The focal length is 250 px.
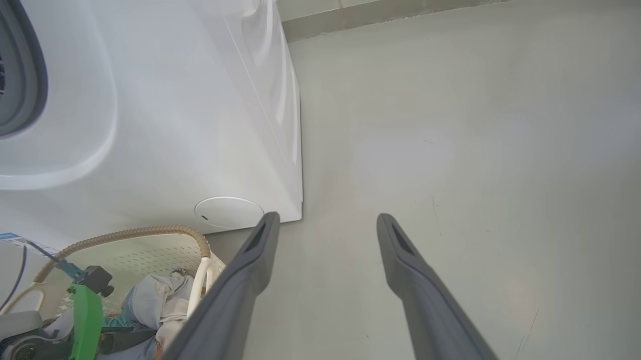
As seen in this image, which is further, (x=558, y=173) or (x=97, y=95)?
(x=558, y=173)

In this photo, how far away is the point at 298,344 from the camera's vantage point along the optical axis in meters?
0.337

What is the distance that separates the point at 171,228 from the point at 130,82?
0.660 ft

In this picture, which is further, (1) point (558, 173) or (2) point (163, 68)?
(1) point (558, 173)

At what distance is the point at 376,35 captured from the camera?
0.786m

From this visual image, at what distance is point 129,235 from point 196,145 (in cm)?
19.1

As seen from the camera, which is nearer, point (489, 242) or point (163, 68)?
point (163, 68)

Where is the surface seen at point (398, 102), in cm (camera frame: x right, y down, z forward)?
(18.8, -18.0, 58.3)

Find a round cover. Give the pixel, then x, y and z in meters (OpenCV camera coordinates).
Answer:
(228, 212), at (-0.143, 0.053, 0.390)

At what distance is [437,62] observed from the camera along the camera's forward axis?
646 mm

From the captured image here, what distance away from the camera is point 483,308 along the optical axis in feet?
1.052

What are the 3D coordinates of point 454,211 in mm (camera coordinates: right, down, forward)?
(222, 53, 405)

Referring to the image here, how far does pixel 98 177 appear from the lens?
30.2 centimetres

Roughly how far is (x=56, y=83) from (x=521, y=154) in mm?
649

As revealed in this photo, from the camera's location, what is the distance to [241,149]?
0.279 m

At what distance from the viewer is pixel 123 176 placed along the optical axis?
11.95 inches

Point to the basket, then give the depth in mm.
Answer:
(150, 232), 343 mm

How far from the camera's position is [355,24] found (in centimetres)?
82.3

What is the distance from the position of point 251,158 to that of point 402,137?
0.345m
